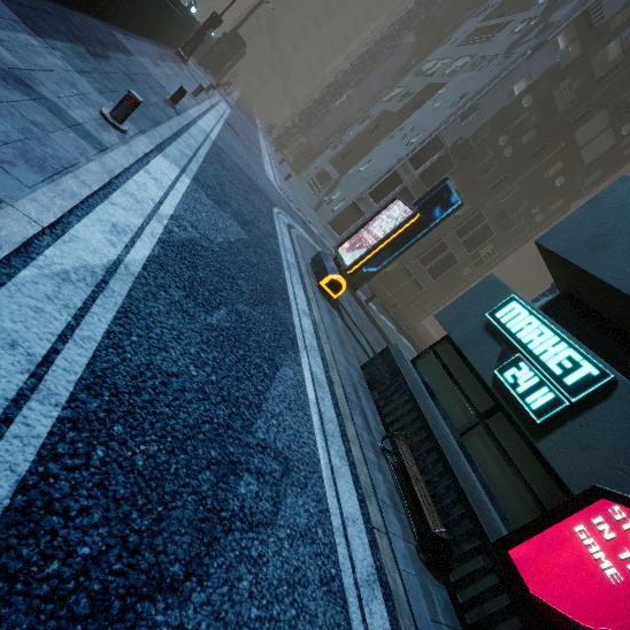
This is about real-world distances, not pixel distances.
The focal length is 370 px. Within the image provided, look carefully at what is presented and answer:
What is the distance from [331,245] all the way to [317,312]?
11.9m

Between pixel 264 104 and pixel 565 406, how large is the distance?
85364mm

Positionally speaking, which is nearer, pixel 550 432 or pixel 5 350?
pixel 5 350

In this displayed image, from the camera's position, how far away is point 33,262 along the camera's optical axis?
300 centimetres

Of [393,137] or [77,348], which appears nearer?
[77,348]

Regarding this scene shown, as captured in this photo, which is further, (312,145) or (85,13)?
(312,145)

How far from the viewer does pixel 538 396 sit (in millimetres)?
5351

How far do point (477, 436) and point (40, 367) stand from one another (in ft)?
19.7

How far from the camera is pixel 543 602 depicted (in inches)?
164

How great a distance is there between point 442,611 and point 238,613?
3.17 meters

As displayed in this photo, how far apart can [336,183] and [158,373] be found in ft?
80.1

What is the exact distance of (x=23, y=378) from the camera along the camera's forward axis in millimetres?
2330

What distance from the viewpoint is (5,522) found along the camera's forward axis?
184 centimetres

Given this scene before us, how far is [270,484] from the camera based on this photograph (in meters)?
3.50

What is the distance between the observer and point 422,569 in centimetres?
465

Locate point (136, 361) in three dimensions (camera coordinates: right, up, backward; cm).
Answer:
(-148, -38, -315)

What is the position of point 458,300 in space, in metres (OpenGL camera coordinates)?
(3.06, 0.31, -7.69)

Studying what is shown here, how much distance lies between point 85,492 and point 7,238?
2.02 m

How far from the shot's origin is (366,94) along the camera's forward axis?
109 feet

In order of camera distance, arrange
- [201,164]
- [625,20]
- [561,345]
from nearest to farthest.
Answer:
1. [561,345]
2. [201,164]
3. [625,20]

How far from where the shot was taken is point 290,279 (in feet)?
28.4

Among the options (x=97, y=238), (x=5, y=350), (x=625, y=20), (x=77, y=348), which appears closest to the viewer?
(x=5, y=350)

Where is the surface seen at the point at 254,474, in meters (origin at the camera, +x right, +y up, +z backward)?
(-0.54, -1.44, -3.42)
